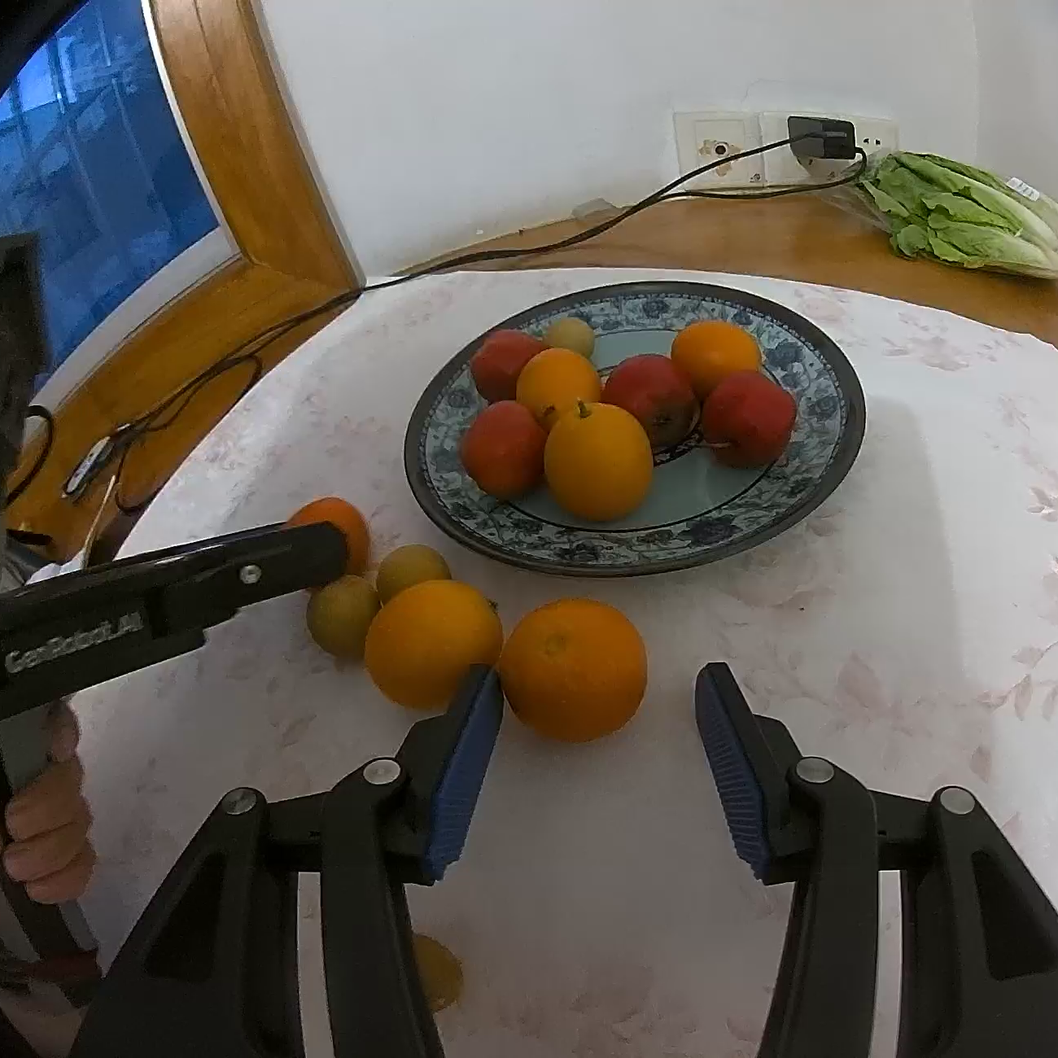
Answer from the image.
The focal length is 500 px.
The orange located at (570, 666) less wide than 2.4 inches? True or false?
=> true
